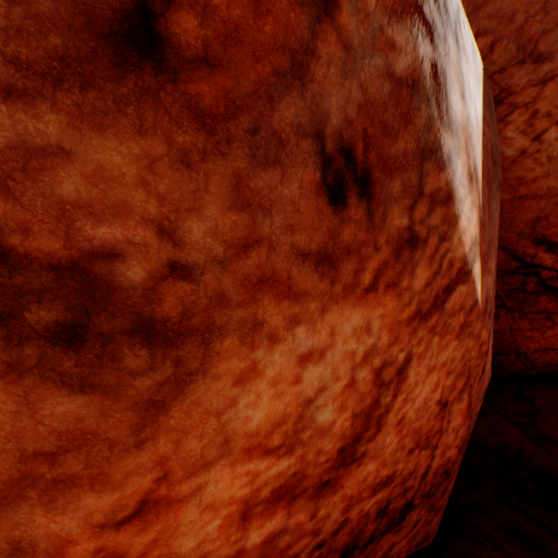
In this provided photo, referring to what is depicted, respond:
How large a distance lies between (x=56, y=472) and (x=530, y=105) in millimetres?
8373

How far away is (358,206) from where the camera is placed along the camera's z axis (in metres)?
1.66

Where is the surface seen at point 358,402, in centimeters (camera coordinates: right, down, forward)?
(63, 97, 220)

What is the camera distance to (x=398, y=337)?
7.39 feet

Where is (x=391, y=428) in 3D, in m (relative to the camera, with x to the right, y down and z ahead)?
(1.04, 1.39, 2.59)

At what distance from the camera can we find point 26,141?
3.33ft

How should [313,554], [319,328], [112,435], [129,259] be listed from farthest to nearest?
[313,554]
[319,328]
[112,435]
[129,259]

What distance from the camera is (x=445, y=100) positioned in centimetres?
199

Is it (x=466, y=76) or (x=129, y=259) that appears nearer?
(x=129, y=259)

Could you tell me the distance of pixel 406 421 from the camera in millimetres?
2721

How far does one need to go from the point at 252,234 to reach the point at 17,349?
107cm

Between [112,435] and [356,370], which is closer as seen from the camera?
[112,435]

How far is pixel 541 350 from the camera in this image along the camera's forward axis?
741cm

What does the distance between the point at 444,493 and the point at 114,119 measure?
4.99 m

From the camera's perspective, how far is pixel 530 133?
18.0ft

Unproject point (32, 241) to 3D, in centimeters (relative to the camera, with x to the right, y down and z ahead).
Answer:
(-94, -14, 107)

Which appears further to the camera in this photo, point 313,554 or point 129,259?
point 313,554

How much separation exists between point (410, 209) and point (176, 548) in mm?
2543

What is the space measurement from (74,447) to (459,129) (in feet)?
10.7

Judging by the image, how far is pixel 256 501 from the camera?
6.15ft

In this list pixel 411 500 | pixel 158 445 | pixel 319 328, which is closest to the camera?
pixel 158 445

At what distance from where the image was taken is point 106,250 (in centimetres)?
114

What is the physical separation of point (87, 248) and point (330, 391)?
1.69 m
